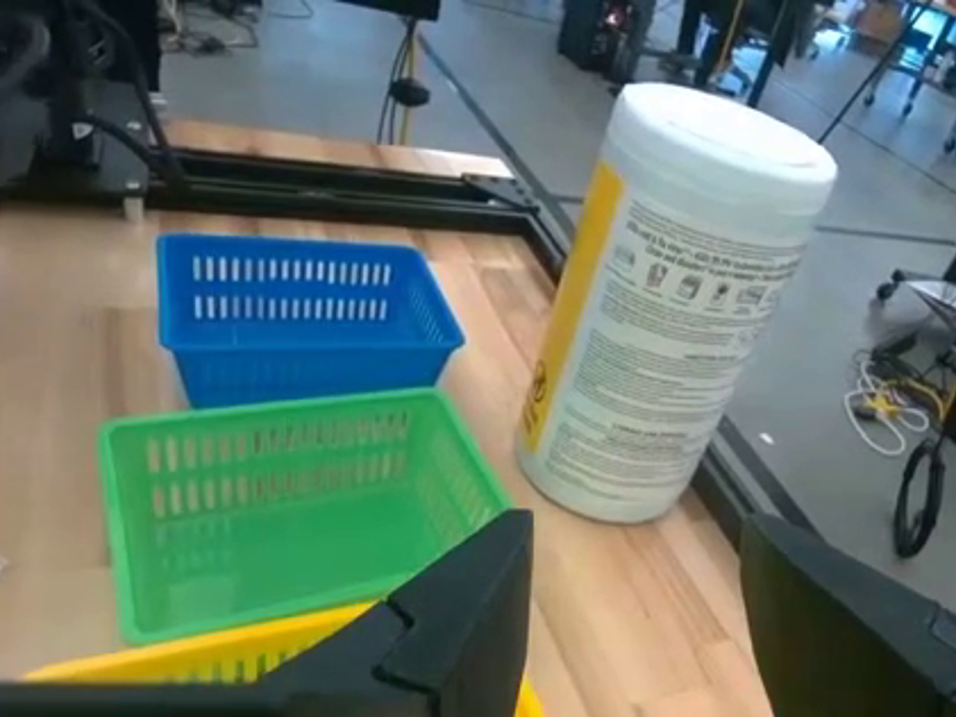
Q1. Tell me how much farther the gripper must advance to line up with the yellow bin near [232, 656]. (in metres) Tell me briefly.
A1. Around 0.103 m forward.

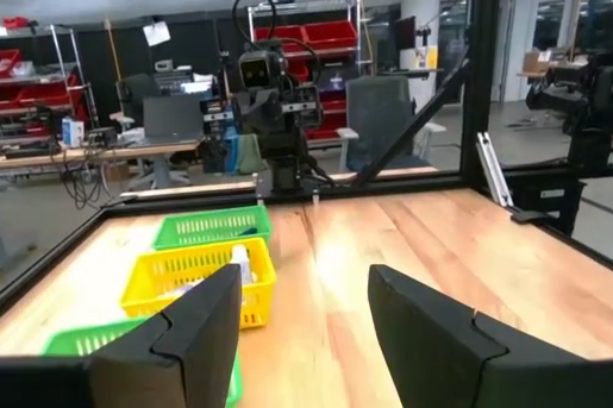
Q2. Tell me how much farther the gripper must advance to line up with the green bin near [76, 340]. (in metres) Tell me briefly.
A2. Around 0.171 m forward.

